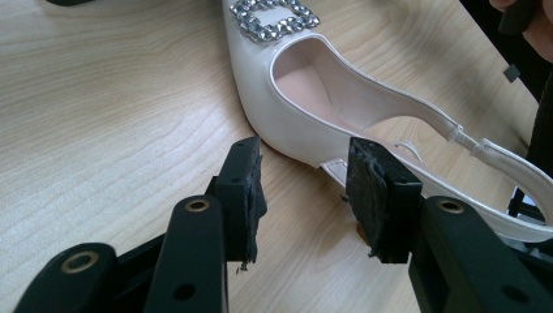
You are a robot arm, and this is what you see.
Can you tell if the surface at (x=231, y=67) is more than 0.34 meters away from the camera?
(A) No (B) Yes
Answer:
(A)
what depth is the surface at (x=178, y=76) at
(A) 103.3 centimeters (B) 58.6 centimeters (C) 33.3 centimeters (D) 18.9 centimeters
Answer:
(D)
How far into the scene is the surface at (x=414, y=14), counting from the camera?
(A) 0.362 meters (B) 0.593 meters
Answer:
(A)
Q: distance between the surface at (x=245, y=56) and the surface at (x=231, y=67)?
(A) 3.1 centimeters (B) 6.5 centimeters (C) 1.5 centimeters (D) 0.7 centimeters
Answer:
(A)
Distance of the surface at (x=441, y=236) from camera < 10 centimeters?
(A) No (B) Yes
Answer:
(B)
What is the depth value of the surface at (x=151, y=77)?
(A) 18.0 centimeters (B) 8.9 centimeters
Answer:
(A)
